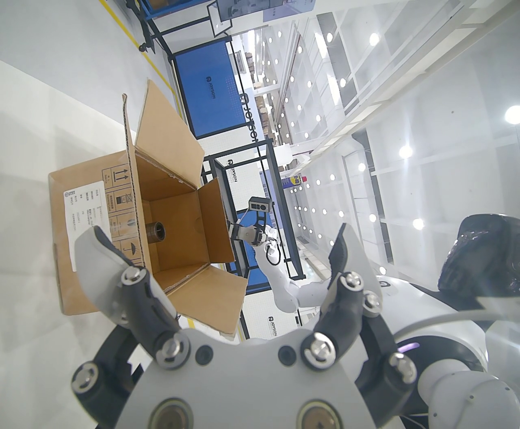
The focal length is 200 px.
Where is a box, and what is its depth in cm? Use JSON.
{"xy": [81, 212], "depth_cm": 29.3}
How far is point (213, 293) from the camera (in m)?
0.371
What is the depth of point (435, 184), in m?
3.555
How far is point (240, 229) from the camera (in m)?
0.577
